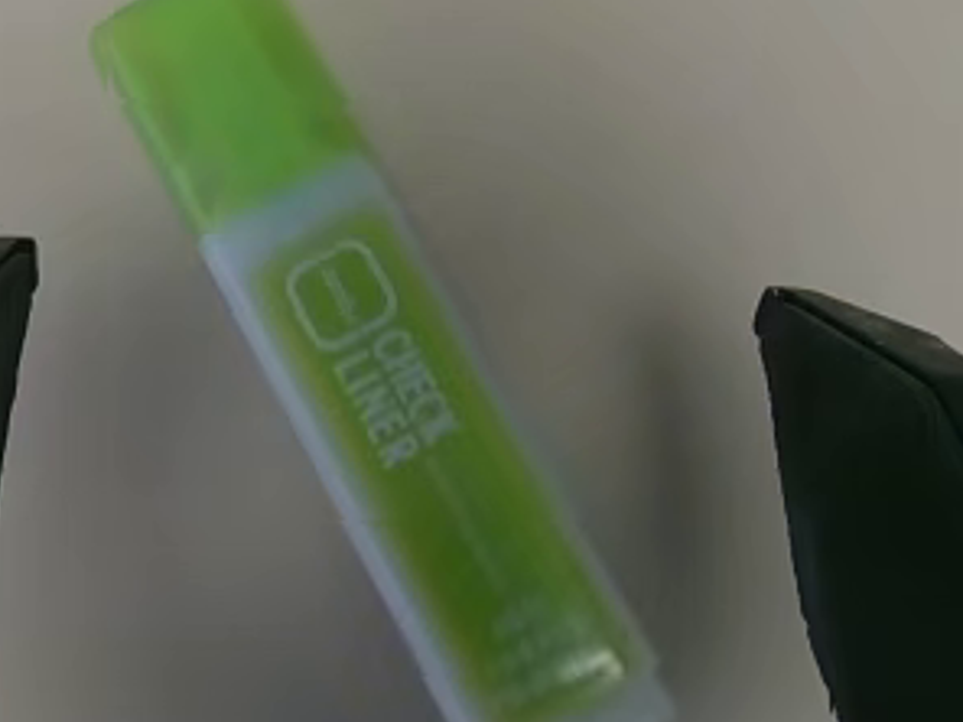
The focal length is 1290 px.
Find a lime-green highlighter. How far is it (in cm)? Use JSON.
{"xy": [375, 369], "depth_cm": 15.1}
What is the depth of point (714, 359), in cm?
15.9
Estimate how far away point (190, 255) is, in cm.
17.0
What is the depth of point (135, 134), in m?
0.174
